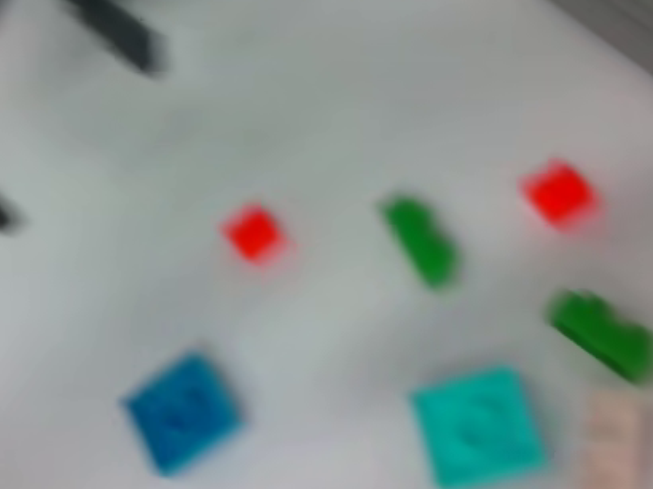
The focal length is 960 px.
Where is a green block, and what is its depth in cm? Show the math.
Location: (621, 343)
Edges: (591, 354), (617, 316)
Size in the image = √((617 - 591)² + (354 - 316)²) = 46 px
Real size ≈ 1.4 cm
Distance = focal length · real size / size in the image = 960 · 1.4 / 46 = 29.2 cm
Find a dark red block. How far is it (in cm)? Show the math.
Location: (561, 195)
Edges: (546, 170), (576, 219)
Size in the image = √((576 - 546)² + (219 - 170)²) = 57 px
Real size ≈ 1.8 cm
Distance = focal length · real size / size in the image = 960 · 1.8 / 57 = 30.3 cm
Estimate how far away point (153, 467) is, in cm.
32.4
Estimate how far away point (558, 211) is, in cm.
31.1
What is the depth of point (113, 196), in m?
0.39
